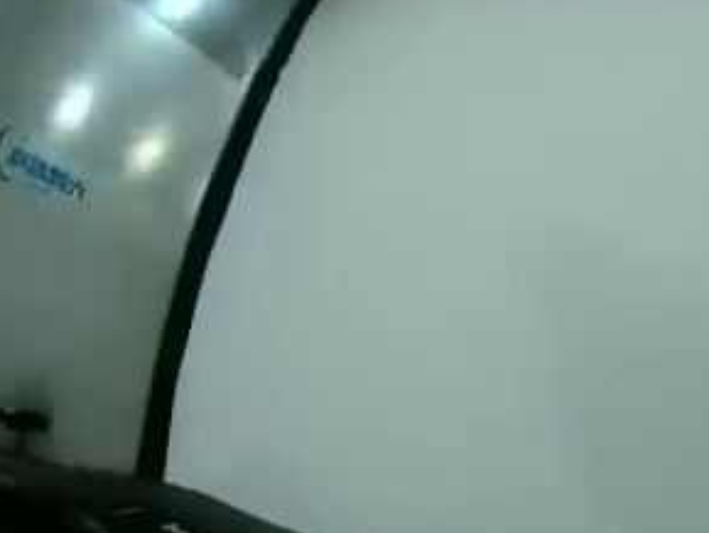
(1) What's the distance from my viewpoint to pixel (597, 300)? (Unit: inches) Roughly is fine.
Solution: 22
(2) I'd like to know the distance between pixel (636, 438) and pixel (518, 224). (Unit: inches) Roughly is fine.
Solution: 13
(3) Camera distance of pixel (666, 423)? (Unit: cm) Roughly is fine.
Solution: 46
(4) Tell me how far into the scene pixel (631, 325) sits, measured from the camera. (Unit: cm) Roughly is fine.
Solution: 53
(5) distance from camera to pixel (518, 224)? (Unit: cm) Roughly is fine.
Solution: 68
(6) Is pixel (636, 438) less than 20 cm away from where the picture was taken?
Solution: no
